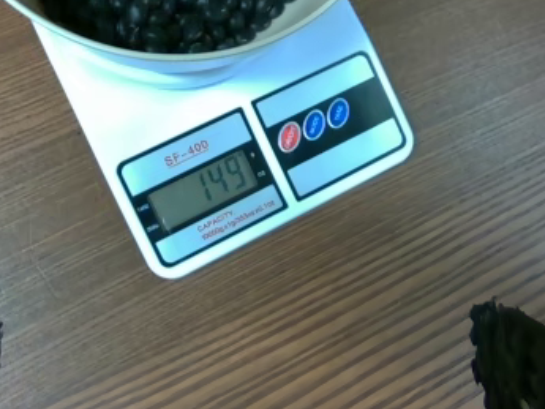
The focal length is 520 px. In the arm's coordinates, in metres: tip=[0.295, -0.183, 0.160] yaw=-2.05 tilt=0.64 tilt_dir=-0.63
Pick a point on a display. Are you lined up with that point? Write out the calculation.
Display: at (212, 188)
Spot straight below the gripper: (207, 270)
Offset right in the picture ~ 0.000 m
Offset up in the picture ~ 0.041 m
Picture right, in the arm's axes = (cos(yaw), sin(yaw)) = (cos(-2.05), sin(-2.05)) = (-0.461, -0.887)
Picture up, in the arm's axes = (-sin(yaw), cos(yaw)) = (0.887, -0.461)
Move = offset right * picture right + offset up * picture up = 0.000 * (-0.461, -0.887) + 0.041 * (0.887, -0.461) = (0.036, -0.019) m
New position = tip + move = (0.295, -0.183) + (0.036, -0.019) = (0.331, -0.202) m
Distance to move = sqrt(0.036**2 + (-0.019)**2) = 0.041 m
Lined up (within 0.02 m)? 0.041 >= 0.02, so no
